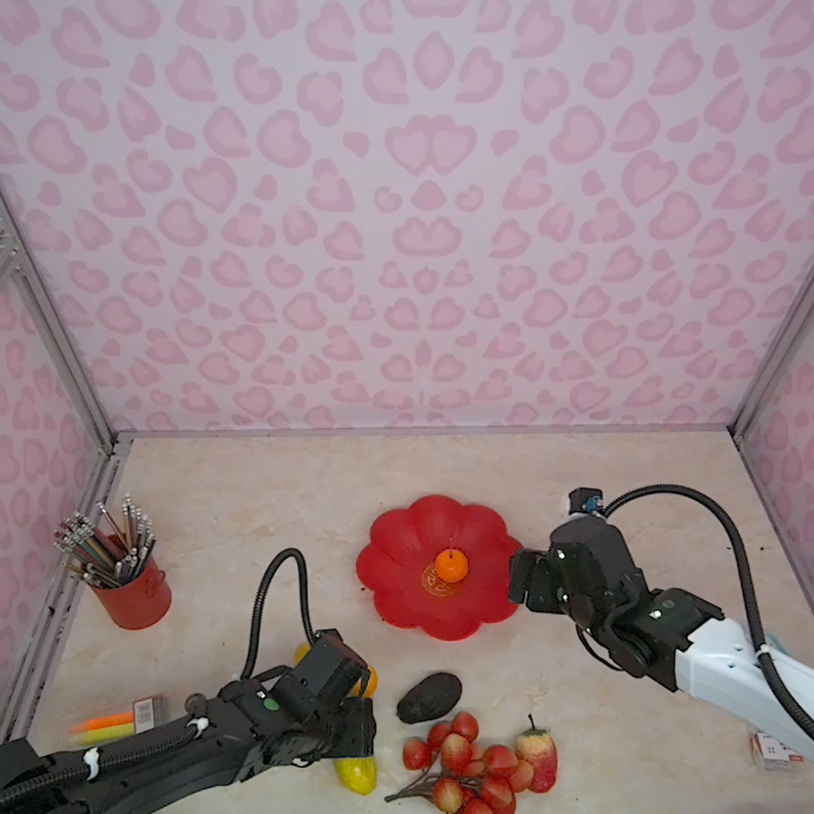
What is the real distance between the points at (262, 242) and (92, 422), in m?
0.488
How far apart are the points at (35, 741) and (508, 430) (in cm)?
91.1
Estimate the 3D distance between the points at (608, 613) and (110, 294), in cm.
87.6
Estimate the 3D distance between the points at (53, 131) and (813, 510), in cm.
125.4
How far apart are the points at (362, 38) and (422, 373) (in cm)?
50.9
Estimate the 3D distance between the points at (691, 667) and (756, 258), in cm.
74.1
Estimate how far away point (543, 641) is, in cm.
96.5
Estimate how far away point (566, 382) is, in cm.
119.3
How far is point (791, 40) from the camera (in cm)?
79.5
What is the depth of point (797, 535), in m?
1.127
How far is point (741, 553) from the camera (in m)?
0.621
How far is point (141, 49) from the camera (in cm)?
80.4
